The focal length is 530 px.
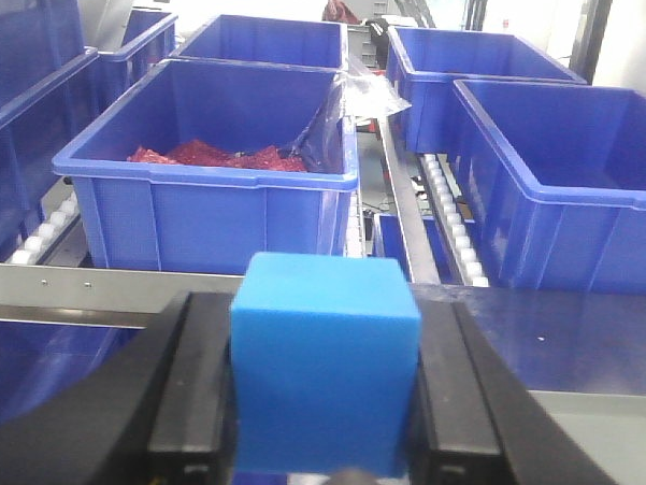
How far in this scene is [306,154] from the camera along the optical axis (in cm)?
91.7

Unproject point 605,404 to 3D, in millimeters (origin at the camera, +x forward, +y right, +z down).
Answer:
(475, 242, 139)

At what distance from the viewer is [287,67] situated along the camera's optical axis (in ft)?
3.26

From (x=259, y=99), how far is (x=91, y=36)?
49.5cm

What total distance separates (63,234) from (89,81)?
0.33 metres

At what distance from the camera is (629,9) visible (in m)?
1.27

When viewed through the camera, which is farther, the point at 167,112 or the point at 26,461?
the point at 167,112

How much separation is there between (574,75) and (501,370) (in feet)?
3.70

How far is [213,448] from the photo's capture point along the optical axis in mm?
78

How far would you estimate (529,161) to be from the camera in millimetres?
1056

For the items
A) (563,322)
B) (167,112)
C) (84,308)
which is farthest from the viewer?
(167,112)

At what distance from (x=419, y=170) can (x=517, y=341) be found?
58.5 centimetres

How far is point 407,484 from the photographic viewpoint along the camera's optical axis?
4.08 inches

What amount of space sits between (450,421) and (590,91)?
3.507 feet

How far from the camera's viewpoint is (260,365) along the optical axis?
96 mm

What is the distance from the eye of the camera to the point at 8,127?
2.334 feet

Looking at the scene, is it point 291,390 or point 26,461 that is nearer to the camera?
point 26,461

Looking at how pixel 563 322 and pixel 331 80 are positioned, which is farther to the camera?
pixel 331 80

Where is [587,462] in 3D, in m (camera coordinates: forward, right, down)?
(0.074, 0.035, 0.029)

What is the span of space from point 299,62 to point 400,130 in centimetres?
40.5

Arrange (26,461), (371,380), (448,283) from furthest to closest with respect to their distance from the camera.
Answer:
(448,283) > (371,380) > (26,461)

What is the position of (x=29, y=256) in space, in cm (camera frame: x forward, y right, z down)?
(73.9, -40.8, 1.9)

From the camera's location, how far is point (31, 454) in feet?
0.21
